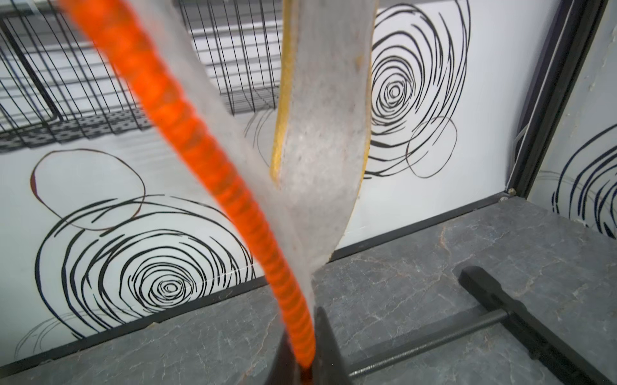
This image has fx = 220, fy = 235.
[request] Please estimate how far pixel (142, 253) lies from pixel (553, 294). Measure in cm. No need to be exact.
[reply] The distance is about 61 centimetres.
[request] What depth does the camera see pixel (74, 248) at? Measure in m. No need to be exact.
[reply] Around 0.32 metres.
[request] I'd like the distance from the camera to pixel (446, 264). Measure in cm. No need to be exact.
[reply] I'd say 36 centimetres.
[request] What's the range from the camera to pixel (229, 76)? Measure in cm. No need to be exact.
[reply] 28 centimetres.
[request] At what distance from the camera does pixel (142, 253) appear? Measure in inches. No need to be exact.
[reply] Close to 14 inches.
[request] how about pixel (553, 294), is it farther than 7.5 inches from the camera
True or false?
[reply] true
